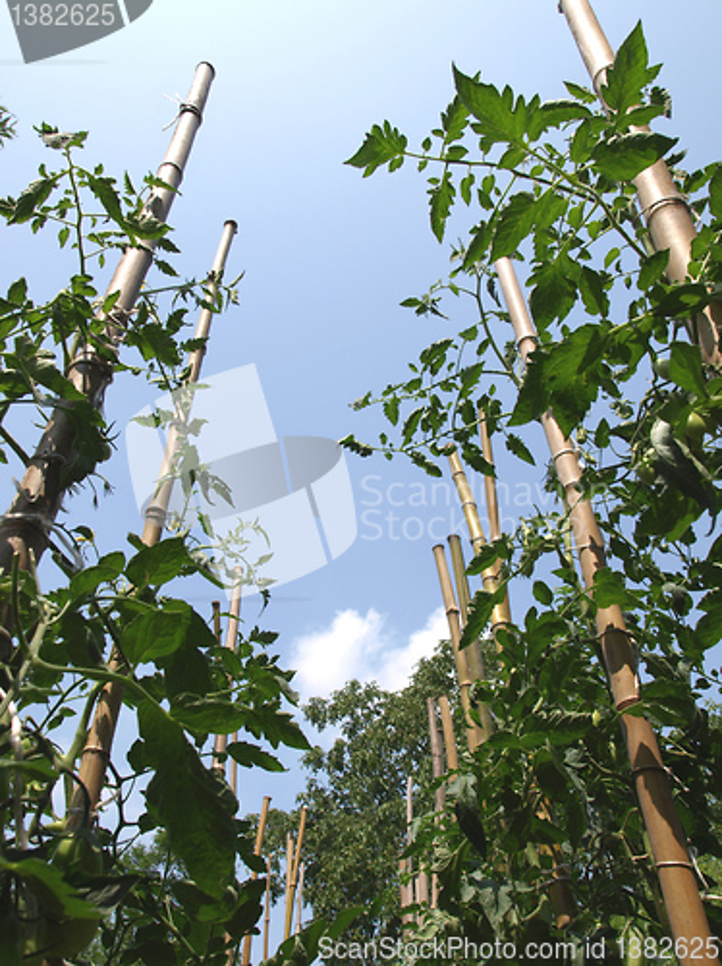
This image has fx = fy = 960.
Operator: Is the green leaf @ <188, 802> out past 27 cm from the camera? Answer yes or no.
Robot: yes
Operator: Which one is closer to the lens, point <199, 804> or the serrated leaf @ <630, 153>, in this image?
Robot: point <199, 804>
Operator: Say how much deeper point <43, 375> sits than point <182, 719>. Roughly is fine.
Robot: approx. 14 cm
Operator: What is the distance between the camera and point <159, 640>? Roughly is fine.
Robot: approx. 48 cm
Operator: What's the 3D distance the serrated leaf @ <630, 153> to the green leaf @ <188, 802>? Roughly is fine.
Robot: approx. 44 cm
